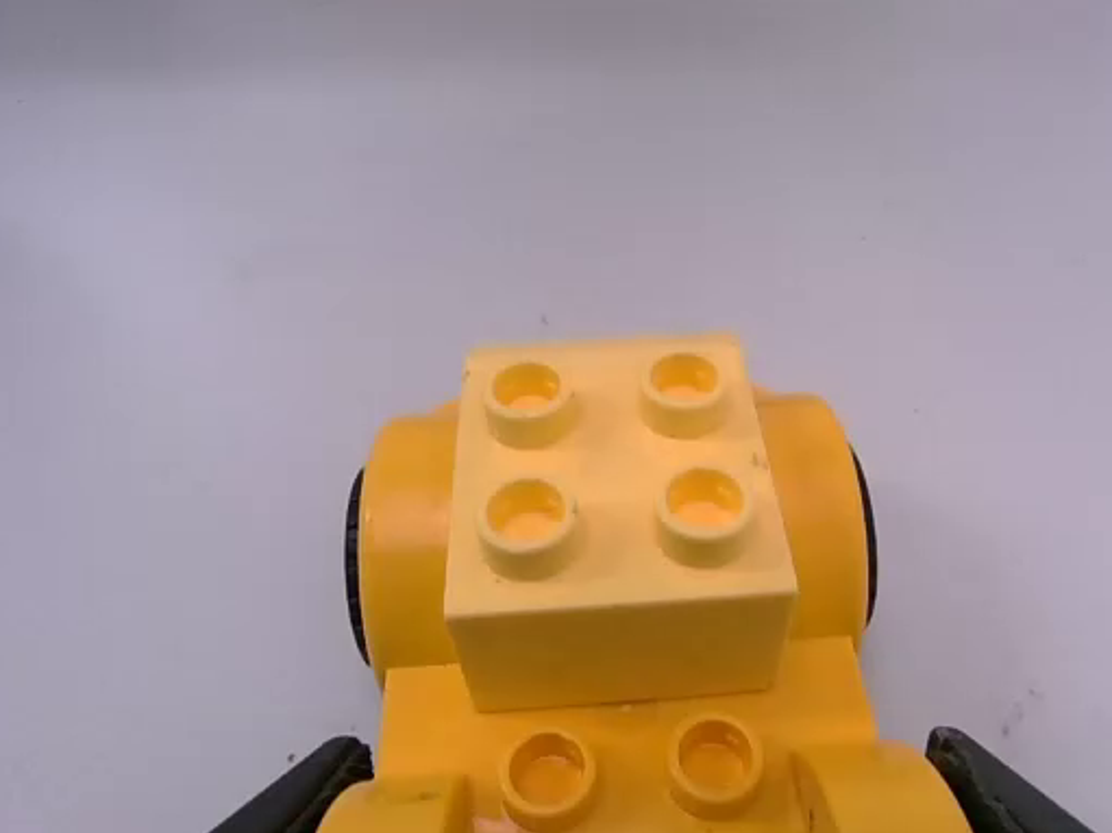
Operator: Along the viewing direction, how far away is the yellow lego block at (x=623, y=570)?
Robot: Roughly 7.7 cm.
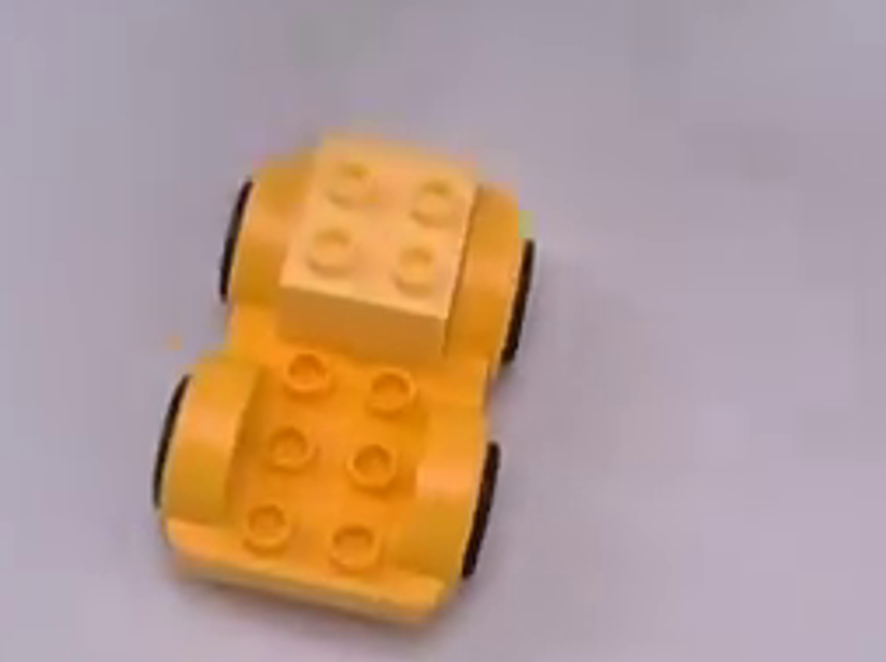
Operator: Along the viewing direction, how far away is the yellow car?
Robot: Roughly 25.4 cm.
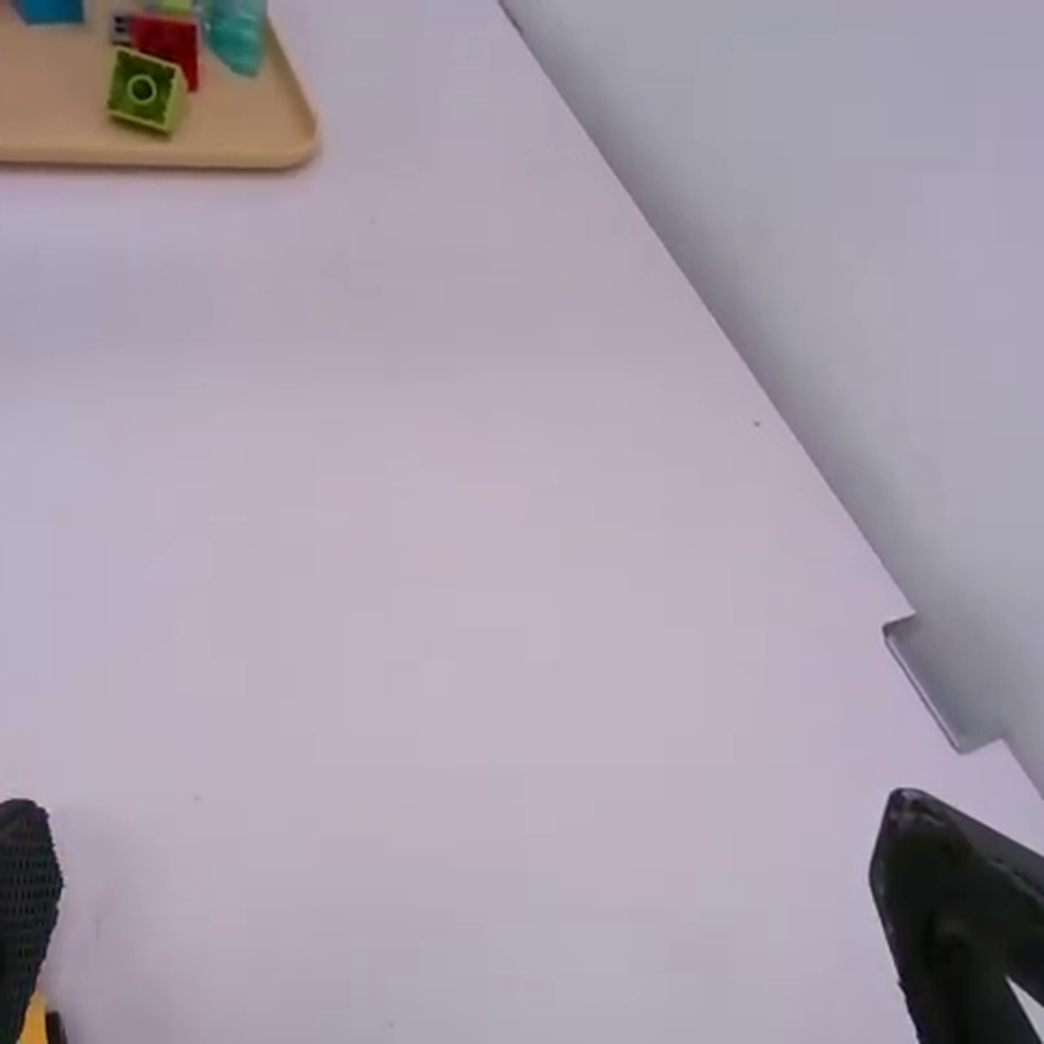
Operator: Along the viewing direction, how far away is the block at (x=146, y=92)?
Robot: Roughly 43.3 cm.
